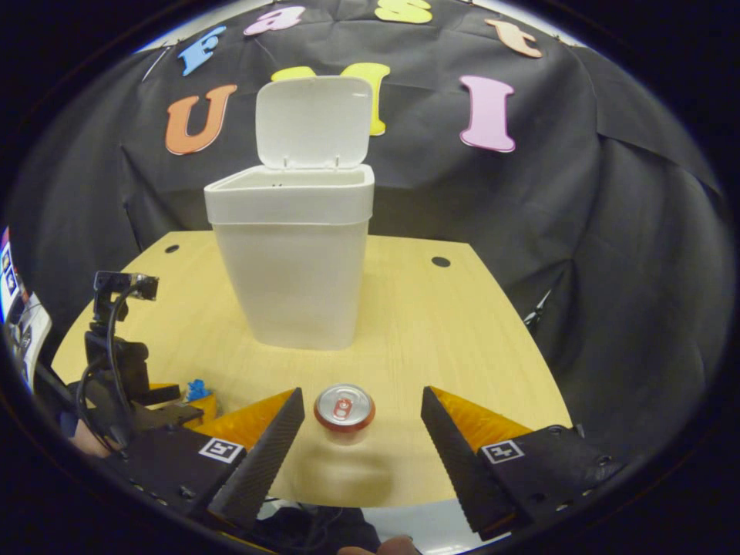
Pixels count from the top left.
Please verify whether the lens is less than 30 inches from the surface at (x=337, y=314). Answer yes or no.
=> yes
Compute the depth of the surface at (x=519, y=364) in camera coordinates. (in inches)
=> 14.2
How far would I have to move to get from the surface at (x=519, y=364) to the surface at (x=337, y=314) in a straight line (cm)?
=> 34.5
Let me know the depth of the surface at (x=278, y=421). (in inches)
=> 3.8
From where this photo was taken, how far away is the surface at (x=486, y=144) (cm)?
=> 52.1
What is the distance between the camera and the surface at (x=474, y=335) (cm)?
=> 42.9
